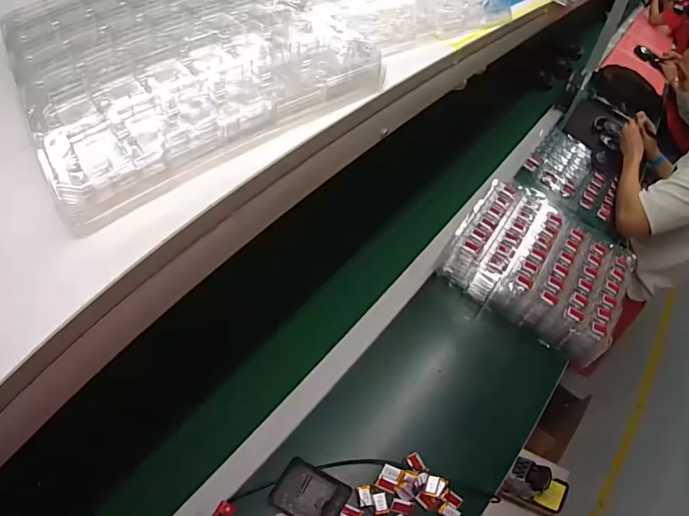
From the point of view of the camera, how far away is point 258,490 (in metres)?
0.572

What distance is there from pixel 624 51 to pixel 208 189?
2.148 meters

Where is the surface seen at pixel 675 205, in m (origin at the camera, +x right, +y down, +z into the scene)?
(0.752, -0.118, 0.847)

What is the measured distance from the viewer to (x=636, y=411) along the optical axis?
153.0cm

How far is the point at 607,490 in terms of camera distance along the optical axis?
1283 mm

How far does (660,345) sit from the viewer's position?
1.761 metres

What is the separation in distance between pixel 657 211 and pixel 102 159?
41.32 inches

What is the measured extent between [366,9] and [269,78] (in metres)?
0.170

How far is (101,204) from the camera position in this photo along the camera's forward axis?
242mm

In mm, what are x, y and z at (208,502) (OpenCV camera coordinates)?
(-193, 334, 548)

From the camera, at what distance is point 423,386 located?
2.285 ft

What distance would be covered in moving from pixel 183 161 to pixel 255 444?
47.7 cm

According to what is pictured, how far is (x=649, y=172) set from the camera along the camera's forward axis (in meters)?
1.216

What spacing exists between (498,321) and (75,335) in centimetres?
72.3

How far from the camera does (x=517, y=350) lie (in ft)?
2.501

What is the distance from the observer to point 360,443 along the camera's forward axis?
2.046 ft

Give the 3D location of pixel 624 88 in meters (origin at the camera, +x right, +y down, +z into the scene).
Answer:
(1.039, -0.640, 1.408)

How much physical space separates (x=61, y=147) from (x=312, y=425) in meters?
0.512
